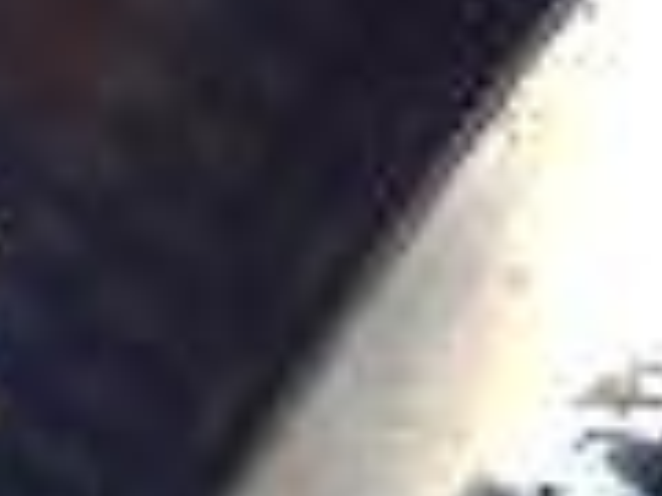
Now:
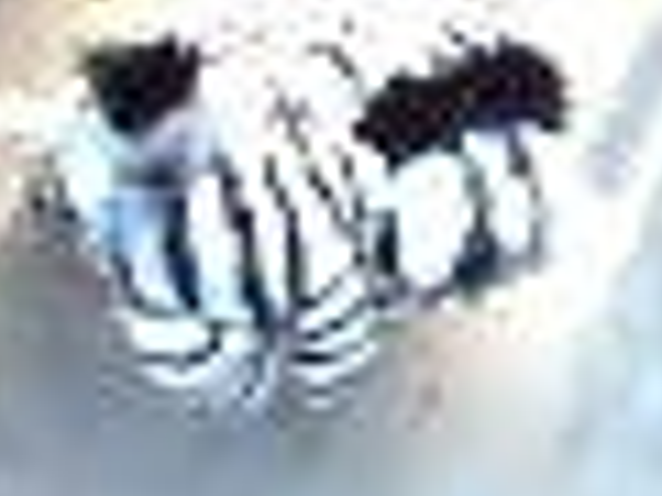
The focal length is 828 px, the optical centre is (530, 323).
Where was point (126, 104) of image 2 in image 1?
[659, 485]
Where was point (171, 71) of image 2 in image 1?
out of view
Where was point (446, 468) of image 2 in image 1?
out of view
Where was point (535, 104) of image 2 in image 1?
out of view
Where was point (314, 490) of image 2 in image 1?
out of view
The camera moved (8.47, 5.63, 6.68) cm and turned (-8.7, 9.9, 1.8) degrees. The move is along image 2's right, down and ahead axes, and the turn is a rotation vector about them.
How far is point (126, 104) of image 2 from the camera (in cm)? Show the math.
In image 1: (659, 485)
Lens distortion: too large to triangulate
Depth ≈ 16.5 cm
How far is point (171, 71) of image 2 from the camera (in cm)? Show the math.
In image 1: out of view, so can't triangulate
Depth ≈ 16.6 cm
